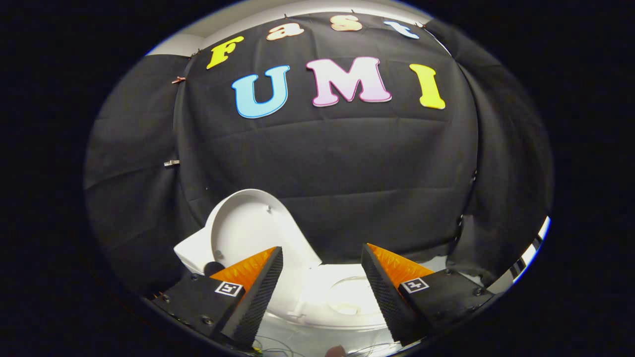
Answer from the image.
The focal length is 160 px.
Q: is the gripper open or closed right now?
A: it's open, with a clear gap between the two fingers.
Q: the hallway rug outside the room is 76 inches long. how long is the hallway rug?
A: 76 inches
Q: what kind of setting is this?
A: it's an indoor space closed off with black cloth, with colorful letters stuck on it.
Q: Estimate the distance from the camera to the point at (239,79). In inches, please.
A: 23.6
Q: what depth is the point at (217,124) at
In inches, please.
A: 27.0
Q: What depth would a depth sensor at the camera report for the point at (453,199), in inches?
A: 27.7
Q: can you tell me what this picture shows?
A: a fisheye view of a gripper with black and orange fingers in front of a white plastic object with a rounded raised part, with black cloth behind it carrying colorful letters that spell "fast umi".
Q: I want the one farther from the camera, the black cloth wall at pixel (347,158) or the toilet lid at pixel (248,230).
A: black cloth wall
